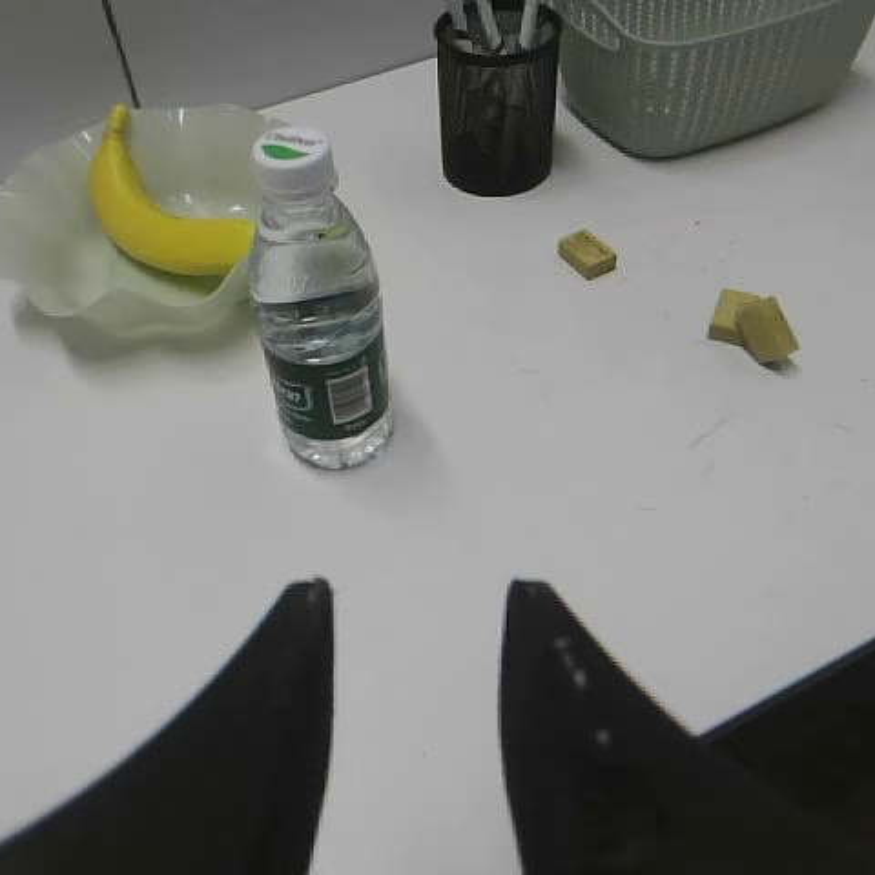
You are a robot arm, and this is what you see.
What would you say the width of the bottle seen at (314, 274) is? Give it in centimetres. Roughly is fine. 5 centimetres
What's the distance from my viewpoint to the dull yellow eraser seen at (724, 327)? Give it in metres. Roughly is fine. 0.49 metres
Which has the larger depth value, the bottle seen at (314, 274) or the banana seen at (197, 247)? The banana
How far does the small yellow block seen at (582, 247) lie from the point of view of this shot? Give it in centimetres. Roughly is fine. 55 centimetres
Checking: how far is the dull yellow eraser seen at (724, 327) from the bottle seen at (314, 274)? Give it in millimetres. 246 millimetres
